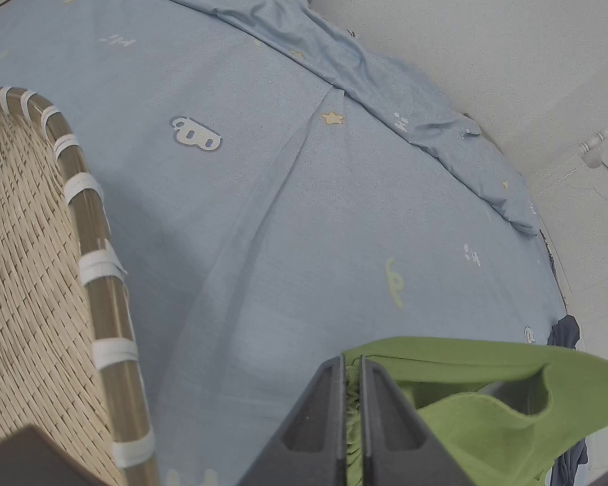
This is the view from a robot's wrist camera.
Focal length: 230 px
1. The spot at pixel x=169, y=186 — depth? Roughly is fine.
6 inches
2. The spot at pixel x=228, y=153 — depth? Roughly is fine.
8 inches
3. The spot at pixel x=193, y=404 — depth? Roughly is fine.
4 inches
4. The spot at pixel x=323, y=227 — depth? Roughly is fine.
8 inches
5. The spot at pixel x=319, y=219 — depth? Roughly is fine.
8 inches
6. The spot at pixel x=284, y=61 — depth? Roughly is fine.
13 inches
